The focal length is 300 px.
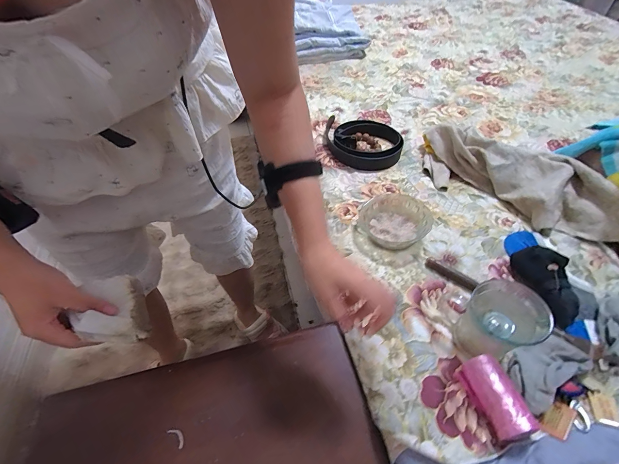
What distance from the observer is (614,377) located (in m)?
0.41

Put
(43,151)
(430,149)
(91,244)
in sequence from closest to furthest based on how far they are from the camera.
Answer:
(43,151), (91,244), (430,149)

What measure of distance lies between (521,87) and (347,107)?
582 millimetres

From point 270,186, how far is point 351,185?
303 mm

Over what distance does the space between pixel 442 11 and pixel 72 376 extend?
204.0cm

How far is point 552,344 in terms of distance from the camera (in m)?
0.42

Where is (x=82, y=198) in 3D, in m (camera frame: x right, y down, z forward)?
(-0.308, -0.046, 0.404)

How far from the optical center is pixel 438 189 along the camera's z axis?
25.79 inches

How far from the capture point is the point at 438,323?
0.46m

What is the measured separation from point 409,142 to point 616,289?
498 mm

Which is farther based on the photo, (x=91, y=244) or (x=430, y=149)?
(x=430, y=149)

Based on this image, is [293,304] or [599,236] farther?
[293,304]

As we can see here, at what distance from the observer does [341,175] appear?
2.314 ft

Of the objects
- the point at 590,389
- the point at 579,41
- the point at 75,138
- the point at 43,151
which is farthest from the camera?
the point at 579,41

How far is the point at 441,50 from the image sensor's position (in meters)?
1.16

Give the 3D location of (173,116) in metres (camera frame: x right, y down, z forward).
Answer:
(-0.188, -0.160, 0.413)

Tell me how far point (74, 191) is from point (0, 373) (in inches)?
28.13

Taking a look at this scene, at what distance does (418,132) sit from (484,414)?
26.65 inches

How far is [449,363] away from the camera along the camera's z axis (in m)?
0.42

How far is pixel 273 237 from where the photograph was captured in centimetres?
122.1

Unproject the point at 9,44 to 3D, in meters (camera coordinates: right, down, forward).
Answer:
(-0.205, -0.129, 0.204)

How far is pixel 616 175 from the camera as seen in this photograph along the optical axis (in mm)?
547

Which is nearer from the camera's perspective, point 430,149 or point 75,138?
point 75,138
